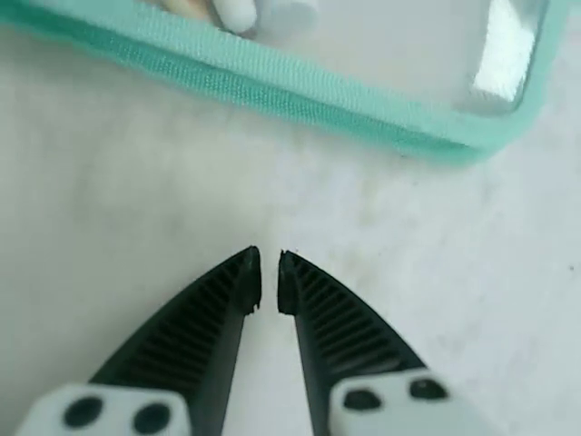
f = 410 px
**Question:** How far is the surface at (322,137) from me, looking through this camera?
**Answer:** 0.188 meters

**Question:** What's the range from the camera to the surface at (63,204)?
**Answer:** 0.171 meters

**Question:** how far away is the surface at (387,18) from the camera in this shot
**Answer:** 0.193 meters

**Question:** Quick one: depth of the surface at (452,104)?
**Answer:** 0.194 meters

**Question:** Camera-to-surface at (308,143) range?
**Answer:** 0.186 meters

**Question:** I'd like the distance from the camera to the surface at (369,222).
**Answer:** 0.186 meters

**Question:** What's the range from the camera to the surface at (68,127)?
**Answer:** 0.174 meters

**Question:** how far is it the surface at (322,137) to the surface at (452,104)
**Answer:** 0.064 meters

